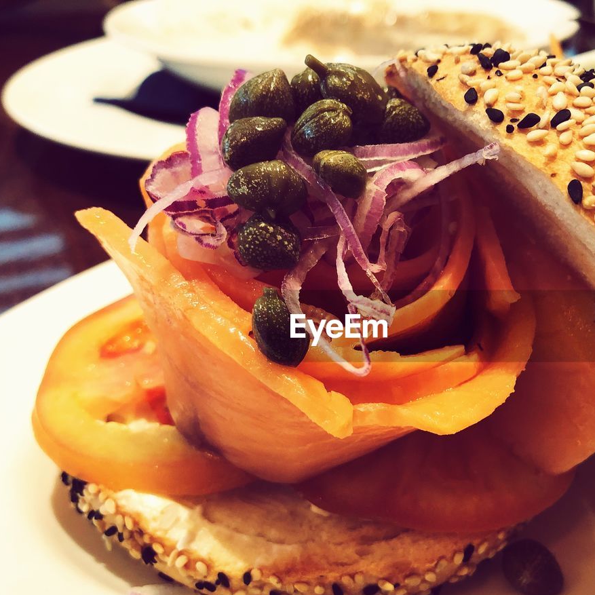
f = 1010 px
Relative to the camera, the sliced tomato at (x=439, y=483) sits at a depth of 0.22 m.
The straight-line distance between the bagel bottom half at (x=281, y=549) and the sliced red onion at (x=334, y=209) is 0.07 m.
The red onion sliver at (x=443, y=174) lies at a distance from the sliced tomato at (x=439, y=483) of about 0.07 m.
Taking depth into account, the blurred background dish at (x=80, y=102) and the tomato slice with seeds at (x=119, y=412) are 0.25 m apart.
